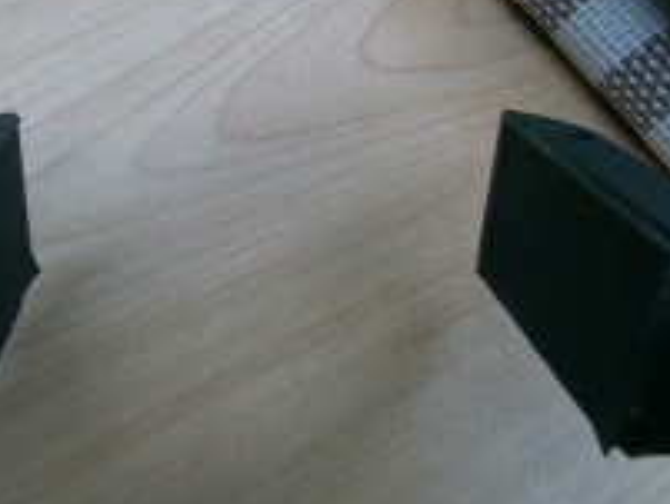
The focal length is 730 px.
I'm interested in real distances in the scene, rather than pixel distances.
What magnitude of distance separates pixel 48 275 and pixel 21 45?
1.69 inches

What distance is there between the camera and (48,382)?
0.10m

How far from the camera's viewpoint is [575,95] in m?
0.14

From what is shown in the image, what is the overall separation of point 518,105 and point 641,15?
25 millimetres

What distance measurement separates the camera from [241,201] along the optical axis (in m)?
0.12

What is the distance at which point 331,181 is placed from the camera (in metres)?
0.12

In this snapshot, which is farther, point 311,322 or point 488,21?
point 488,21

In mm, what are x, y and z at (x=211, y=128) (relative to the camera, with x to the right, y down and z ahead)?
(-21, -21, 123)

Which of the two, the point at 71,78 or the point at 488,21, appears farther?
the point at 488,21

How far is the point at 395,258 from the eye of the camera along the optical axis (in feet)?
0.40

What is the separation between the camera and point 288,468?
0.11 m

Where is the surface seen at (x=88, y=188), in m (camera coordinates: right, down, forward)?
(-0.041, -0.010, 0.114)

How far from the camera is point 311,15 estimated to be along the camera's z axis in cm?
13.4

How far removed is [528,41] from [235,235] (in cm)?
7.0

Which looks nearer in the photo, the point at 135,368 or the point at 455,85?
the point at 135,368

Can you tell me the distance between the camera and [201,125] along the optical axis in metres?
0.12

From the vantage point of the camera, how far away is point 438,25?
0.14 meters

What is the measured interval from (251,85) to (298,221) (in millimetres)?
27

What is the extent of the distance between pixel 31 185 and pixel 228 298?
3.7 cm

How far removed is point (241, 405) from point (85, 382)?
2.4 cm

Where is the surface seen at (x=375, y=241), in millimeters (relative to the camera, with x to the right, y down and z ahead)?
(6, -2, 123)
